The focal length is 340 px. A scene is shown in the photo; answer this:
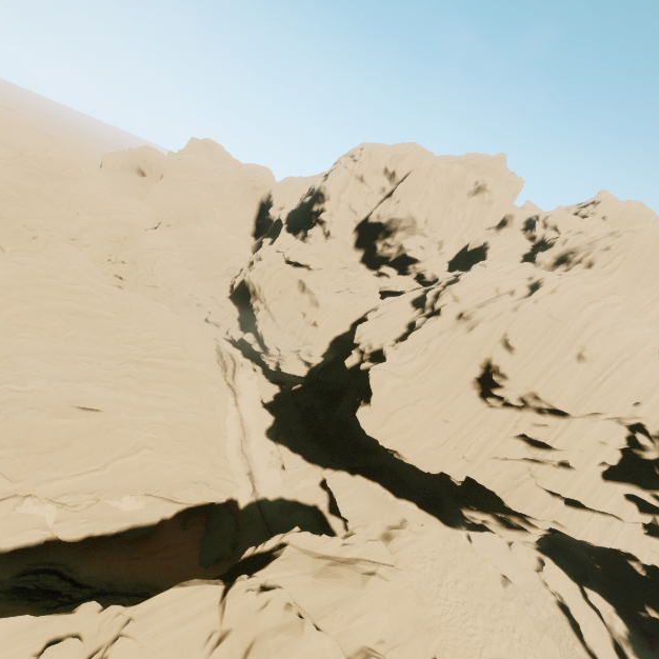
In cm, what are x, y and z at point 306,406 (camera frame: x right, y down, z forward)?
(-304, 1054, 4610)

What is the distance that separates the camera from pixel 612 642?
35.7 meters

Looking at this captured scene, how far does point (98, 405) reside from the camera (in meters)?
27.8

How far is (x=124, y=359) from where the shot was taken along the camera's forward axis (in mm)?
32110

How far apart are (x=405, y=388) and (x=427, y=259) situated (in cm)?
2767

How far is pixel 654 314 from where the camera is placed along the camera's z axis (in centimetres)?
3409

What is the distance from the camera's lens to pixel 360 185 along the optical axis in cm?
4721

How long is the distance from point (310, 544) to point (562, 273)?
37842mm

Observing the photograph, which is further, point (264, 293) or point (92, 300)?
point (264, 293)

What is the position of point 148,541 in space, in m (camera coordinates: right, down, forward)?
(-15.78, 18.57, 29.70)

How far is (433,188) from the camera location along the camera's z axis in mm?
45263

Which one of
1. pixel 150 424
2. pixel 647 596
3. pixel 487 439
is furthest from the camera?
pixel 647 596

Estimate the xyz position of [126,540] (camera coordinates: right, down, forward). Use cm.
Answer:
(-1708, 1781, 2865)

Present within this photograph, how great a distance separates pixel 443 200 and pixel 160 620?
5079cm

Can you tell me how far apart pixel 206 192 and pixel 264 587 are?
244ft

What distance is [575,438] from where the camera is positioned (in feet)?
101

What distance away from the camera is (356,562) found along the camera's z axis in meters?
17.7

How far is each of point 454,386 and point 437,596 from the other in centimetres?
1884

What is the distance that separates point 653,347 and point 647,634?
32.5 metres

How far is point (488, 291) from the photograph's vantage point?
127 ft

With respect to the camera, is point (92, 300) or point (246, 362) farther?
point (246, 362)

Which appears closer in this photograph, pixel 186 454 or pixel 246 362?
pixel 186 454

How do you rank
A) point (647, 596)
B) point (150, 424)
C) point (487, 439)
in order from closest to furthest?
point (150, 424) < point (487, 439) < point (647, 596)
